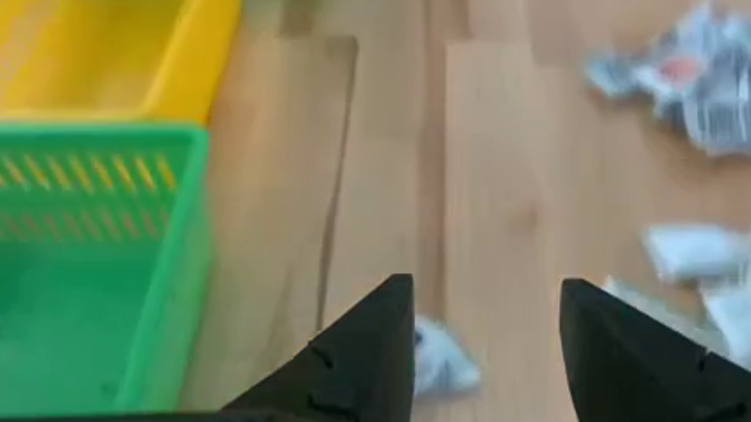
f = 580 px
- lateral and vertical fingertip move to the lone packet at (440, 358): Left 1.1cm, down 6.2cm
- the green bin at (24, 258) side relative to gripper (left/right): Left
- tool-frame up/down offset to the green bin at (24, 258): Down 3.7cm
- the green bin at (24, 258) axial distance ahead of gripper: 9.5cm
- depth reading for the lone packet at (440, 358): 19.6cm
